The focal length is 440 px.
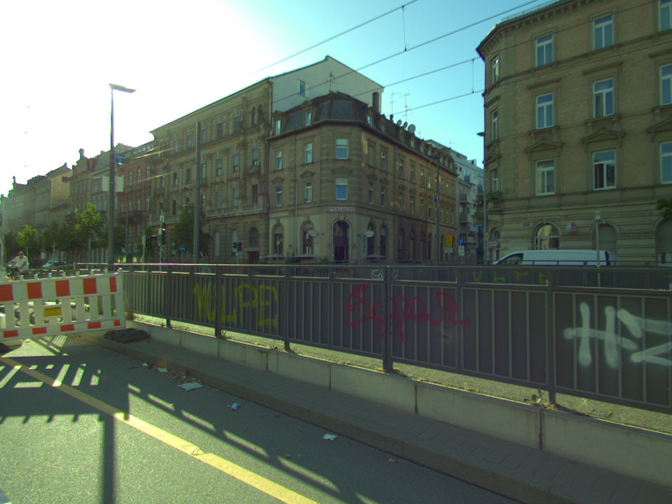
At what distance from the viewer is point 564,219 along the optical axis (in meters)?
25.5

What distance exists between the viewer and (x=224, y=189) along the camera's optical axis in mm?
48386

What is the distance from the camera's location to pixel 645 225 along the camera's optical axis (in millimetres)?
23034

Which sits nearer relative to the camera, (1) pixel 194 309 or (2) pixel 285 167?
(1) pixel 194 309

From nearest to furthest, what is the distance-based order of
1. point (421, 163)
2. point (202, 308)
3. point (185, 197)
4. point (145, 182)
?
point (202, 308), point (421, 163), point (185, 197), point (145, 182)

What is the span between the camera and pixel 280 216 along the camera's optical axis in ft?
138

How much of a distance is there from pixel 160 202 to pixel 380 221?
32800 millimetres

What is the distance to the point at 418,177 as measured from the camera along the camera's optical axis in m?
50.0

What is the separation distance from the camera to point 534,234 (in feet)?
88.0

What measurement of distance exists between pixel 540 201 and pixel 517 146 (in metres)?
3.62

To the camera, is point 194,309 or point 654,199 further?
point 654,199

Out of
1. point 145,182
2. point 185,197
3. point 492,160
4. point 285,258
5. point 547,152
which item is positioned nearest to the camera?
point 547,152

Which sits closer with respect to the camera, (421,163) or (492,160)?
(492,160)

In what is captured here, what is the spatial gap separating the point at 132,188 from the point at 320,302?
6785 centimetres

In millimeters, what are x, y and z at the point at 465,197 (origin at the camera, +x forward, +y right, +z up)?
(61987, 17814, 7338)

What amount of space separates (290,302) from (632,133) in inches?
994

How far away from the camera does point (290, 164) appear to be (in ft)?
135

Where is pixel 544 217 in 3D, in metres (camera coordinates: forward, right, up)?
(26.20, 12.02, 1.97)

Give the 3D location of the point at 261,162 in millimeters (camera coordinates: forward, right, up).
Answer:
(43503, -7422, 8565)

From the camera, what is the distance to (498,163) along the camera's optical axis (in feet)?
93.1

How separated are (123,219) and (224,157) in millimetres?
24658

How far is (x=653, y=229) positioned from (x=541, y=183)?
6.28m

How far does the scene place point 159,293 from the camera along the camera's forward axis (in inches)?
281
